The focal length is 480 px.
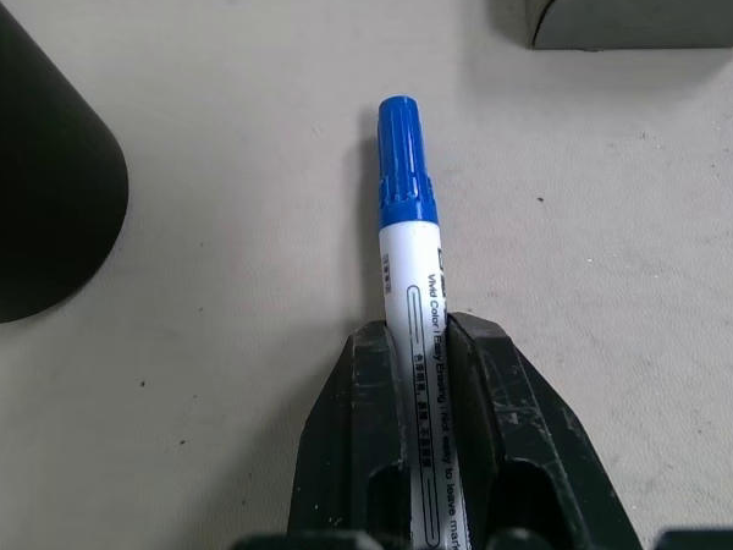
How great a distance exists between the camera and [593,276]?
0.114 m

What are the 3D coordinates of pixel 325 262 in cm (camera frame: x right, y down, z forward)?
(-1.0, -0.3, 11.6)

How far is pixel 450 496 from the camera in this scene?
0.088 metres

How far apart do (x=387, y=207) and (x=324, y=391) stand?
47 millimetres

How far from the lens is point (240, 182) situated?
12.2 centimetres

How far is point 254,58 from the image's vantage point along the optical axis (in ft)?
0.433

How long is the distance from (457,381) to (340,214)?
5.3cm

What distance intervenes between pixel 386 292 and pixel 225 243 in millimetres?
42

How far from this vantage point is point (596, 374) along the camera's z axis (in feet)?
0.353

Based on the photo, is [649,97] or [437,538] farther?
[649,97]

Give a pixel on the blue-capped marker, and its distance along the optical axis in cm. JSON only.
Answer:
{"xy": [409, 247], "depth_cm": 10.3}

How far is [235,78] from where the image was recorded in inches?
5.13

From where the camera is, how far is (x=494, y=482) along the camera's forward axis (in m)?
0.062

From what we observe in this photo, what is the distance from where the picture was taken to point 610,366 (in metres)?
0.108

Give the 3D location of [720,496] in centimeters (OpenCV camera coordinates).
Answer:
(7.5, 4.7, 10.0)

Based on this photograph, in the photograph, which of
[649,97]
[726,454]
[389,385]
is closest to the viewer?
[389,385]

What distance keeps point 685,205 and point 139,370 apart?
138 mm

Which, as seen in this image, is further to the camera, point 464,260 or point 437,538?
point 464,260
